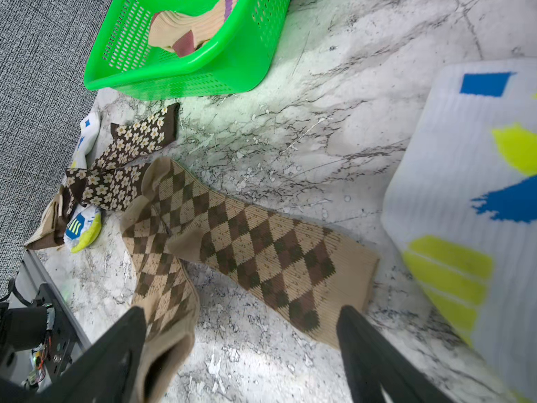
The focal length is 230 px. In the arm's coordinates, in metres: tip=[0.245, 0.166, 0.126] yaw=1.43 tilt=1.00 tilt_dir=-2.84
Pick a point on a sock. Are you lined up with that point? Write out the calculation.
Sock: pixel (303, 267)
Where the gripper would land if lowered straight down: (320, 309)
Gap right in the image ≈ -0.011 m
Gap up in the image ≈ 0.030 m
Image right, in the arm's axes = (cos(yaw), sin(yaw)) = (cos(1.43), sin(1.43)) = (0.140, 0.990)
Image up, in the arm's axes = (-sin(yaw), cos(yaw)) = (-0.990, 0.140)
Move = gap right · image right + gap up · image up = -0.011 · (0.140, 0.990) + 0.030 · (-0.990, 0.140) = (-0.031, -0.007) m
New position = tip + move = (0.245, 0.166) + (-0.031, -0.007) = (0.214, 0.159) m
Distance to move = √((-0.031)² + (-0.007)²) = 0.032 m
Lined up (within 0.02 m)? 0.032 ≥ 0.02, so no
